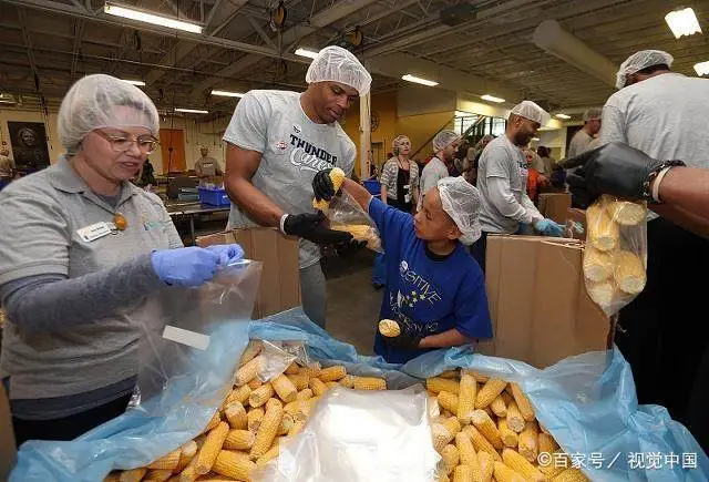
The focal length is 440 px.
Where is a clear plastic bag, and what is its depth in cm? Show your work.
Position in the image: (192, 339)
Edges: (144, 412), (246, 259)
Apparent size = √((246 - 144)² + (412 - 259)²) = 184 px
Real size ≈ 44.8 cm
Distance from the camera = focal length × real size / apparent size = 440 × 44.8 / 184 = 107.1 cm
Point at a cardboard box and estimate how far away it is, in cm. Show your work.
Position in the image: (540, 301)
Edges: (509, 236), (567, 356)
Apparent size = √((567 - 509)² + (356 - 236)²) = 133 px
Real size ≈ 43.2 cm
Distance from the camera = focal length × real size / apparent size = 440 × 43.2 / 133 = 142.9 cm
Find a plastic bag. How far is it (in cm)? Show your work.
Position in the image: (615, 252)
Edges: (612, 315), (618, 198)
Apparent size = √((618 - 612)² + (315 - 198)²) = 117 px
Real size ≈ 29.3 cm
Distance from the camera = focal length × real size / apparent size = 440 × 29.3 / 117 = 110.2 cm
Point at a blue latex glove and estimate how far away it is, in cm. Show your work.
Position in the image: (185, 265)
Edges: (153, 265), (218, 265)
Apparent size = 218 - 153 = 65 px
Real size ≈ 13.6 cm
Distance from the camera = focal length × real size / apparent size = 440 × 13.6 / 65 = 92.1 cm
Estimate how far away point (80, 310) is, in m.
0.847
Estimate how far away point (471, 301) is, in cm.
145.1
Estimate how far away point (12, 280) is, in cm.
84.9
